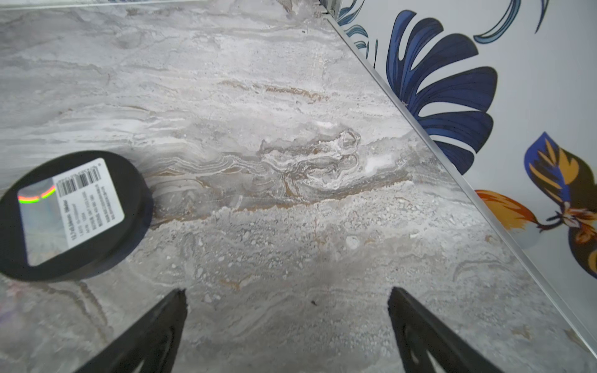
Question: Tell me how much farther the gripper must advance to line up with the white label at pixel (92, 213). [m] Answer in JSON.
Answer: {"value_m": 0.049}

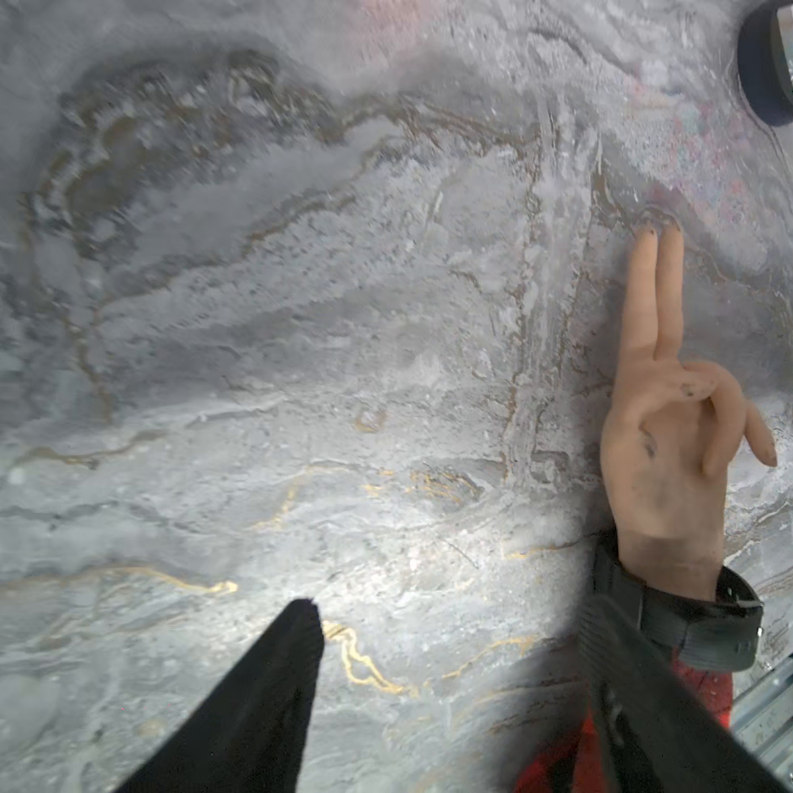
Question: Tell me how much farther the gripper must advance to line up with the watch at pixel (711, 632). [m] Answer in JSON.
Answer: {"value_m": 0.069}

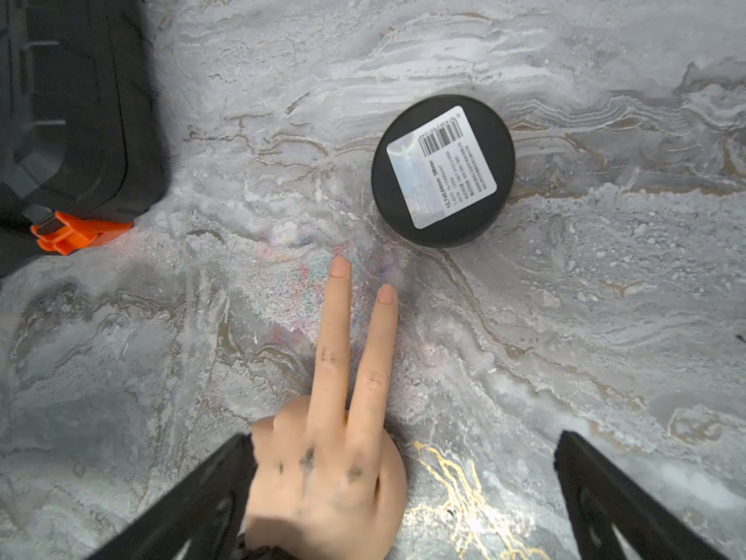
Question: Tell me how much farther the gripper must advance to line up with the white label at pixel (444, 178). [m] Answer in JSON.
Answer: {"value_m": 0.122}

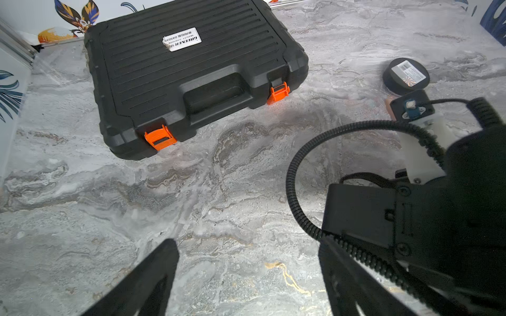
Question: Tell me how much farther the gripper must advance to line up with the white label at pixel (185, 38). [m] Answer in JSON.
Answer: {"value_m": 0.316}

